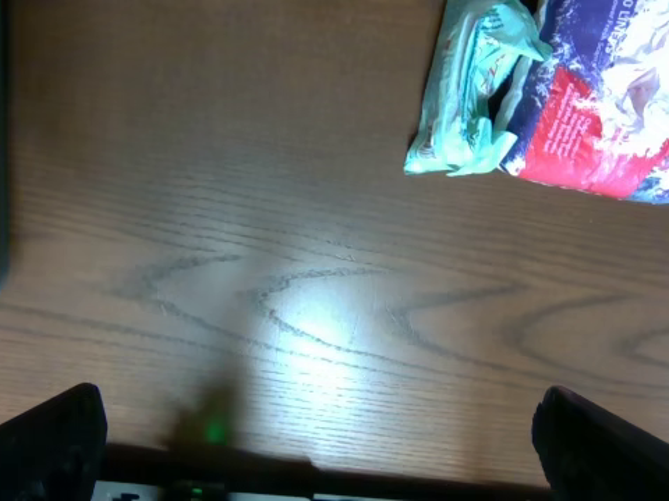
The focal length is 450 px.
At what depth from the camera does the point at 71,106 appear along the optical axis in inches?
11.88

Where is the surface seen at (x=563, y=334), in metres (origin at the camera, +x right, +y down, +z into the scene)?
(0.186, 0.069, 0.374)

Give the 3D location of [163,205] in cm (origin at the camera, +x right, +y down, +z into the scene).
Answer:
(-12.5, -3.3, 32.6)

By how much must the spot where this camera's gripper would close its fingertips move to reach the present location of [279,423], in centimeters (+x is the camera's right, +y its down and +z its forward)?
(-4.4, 11.8, 29.9)

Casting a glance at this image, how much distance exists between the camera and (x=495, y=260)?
1.148 ft

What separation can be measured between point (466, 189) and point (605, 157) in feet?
0.296

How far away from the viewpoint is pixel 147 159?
31.5 centimetres

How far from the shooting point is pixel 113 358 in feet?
1.203

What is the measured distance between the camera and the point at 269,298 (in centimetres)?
35.3

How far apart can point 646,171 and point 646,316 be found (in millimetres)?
158

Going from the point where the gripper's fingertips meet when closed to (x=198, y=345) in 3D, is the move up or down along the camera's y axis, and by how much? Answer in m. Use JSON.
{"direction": "down", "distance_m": 0.044}

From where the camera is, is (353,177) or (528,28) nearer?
(528,28)

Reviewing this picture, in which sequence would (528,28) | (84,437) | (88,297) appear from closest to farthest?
(84,437)
(528,28)
(88,297)

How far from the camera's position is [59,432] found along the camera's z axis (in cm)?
8.1

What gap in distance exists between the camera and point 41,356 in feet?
1.193

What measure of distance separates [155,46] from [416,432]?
368 millimetres

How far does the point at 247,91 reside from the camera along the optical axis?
303 millimetres

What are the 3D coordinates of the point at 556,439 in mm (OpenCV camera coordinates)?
(43, 37, 89)

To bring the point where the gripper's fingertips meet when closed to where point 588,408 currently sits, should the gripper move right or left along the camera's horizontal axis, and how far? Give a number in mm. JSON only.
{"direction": "right", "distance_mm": 50}

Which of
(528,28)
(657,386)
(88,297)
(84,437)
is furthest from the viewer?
(657,386)

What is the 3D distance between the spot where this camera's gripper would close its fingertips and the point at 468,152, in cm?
21.5

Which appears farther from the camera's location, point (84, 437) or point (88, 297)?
point (88, 297)

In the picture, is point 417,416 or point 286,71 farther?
point 417,416

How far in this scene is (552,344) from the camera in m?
0.376

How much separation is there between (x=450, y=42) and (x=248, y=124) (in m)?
0.139

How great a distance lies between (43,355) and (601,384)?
47.0 cm

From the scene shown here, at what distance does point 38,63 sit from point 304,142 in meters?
0.185
